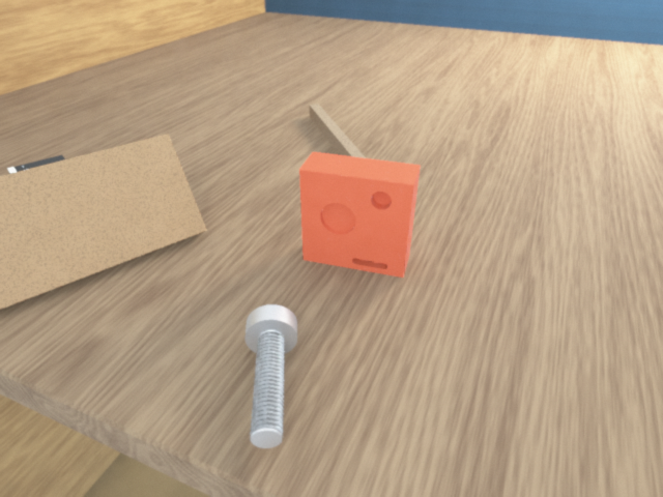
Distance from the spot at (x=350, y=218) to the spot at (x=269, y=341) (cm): 11.2
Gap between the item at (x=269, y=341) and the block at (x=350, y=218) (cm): 7.9
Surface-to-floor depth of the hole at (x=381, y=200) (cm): 0.7
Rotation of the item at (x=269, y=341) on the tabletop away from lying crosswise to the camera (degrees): 86
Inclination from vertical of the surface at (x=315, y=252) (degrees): 0
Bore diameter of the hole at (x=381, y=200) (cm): 1.4
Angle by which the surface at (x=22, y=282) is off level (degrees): 58
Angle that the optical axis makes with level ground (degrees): 35
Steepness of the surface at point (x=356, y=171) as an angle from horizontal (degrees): 1
